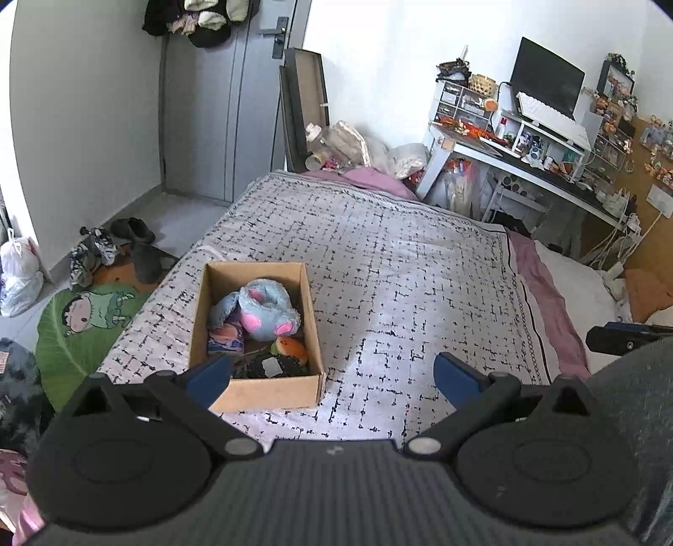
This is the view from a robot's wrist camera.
What's the depth to pixel (576, 210)? In metres, please. Answer in a sentence.
=> Pixel (576, 210) sits about 1.241 m away.
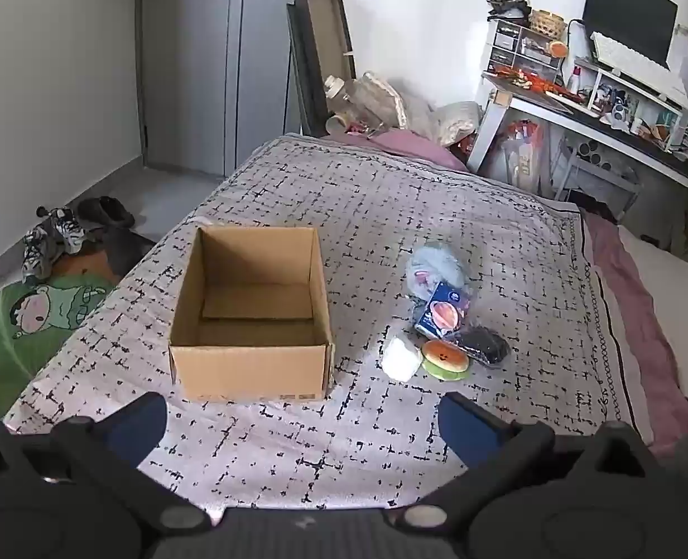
What's the depth to pixel (106, 54)? In metres, please. Answer in a sentence.
=> Pixel (106, 54) sits about 1.296 m away.
